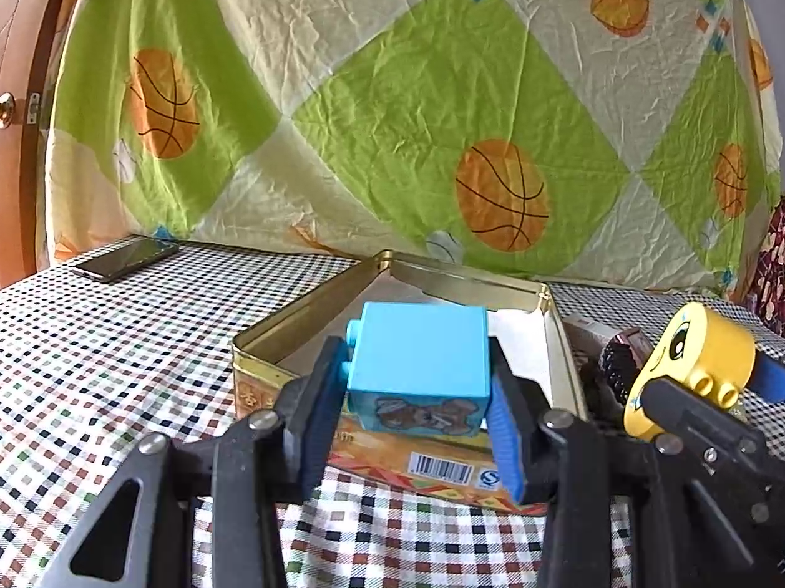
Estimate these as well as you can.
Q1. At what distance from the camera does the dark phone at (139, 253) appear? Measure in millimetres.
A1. Its depth is about 404 millimetres.

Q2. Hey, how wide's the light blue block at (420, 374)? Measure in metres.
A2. My estimate is 0.037 metres.

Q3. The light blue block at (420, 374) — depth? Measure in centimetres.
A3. 9.7 centimetres from the camera.

